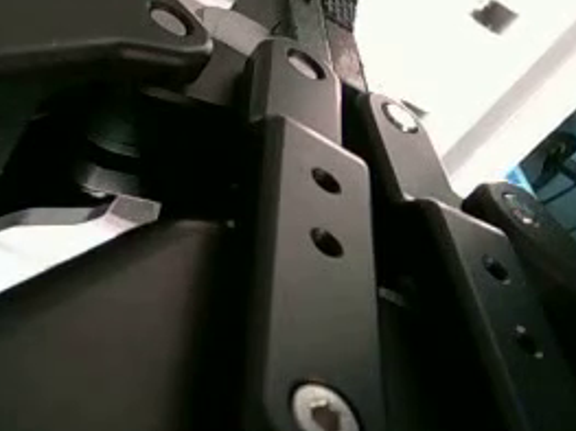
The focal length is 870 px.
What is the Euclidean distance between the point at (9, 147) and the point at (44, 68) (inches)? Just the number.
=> 0.4
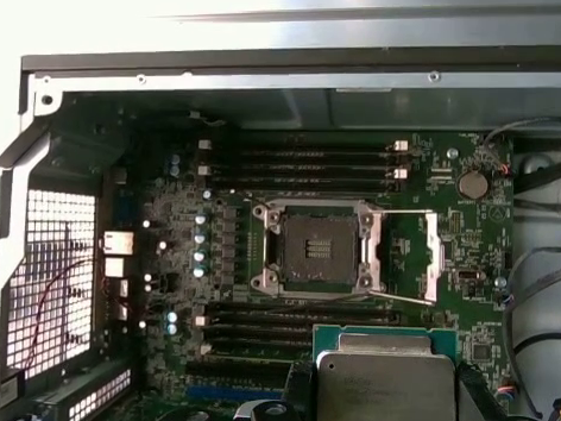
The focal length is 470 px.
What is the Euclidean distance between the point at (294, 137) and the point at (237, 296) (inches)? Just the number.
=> 5.2
